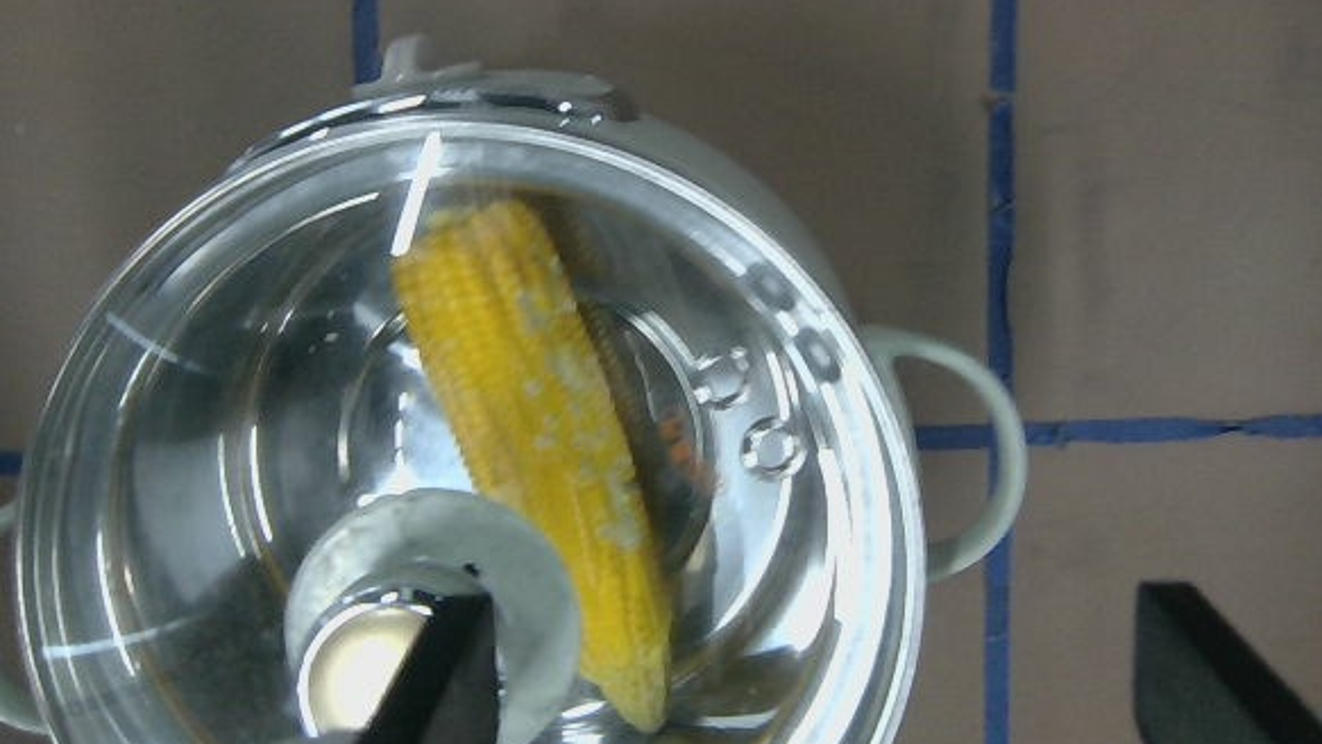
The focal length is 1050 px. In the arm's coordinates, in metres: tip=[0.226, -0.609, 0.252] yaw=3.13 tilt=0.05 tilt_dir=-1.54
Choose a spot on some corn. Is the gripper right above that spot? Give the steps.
Corn: pixel (534, 413)
Going straight down, the gripper lands at: (769, 371)
Offset right in the image ≈ -0.072 m
Offset up in the image ≈ -0.003 m
Image right, in the arm's axes = (cos(yaw), sin(yaw)) = (cos(3.13), sin(3.13)) = (-1.000, 0.012)
Image up, in the arm's axes = (-sin(yaw), cos(yaw)) = (-0.012, -1.000)
Move = offset right × image right + offset up × image up = -0.072 × (-1.000, 0.012) + (-0.003) × (-0.012, -1.000) = (0.072, 0.002) m
Target = tip + move = (0.226, -0.609) + (0.072, 0.002) = (0.298, -0.607) m
Distance to move = √(0.072² + 0.002²) = 0.072 m
Lined up (within 0.02 m)? 0.072 ≥ 0.02, so no
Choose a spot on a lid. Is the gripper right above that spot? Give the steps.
Lid: pixel (227, 459)
Going straight down, the gripper lands at: (769, 371)
Offset right in the image ≈ -0.174 m
Offset up in the image ≈ -0.020 m
Image right, in the arm's axes = (cos(yaw), sin(yaw)) = (cos(3.13), sin(3.13)) = (-1.000, 0.012)
Image up, in the arm's axes = (-sin(yaw), cos(yaw)) = (-0.012, -1.000)
Move = offset right × image right + offset up × image up = -0.174 × (-1.000, 0.012) + (-0.020) × (-0.012, -1.000) = (0.174, 0.018) m
Target = tip + move = (0.226, -0.609) + (0.174, 0.018) = (0.400, -0.591) m
Distance to move = √(0.174² + 0.018²) = 0.175 m
Lined up (within 0.02 m)? 0.175 ≥ 0.02, so no
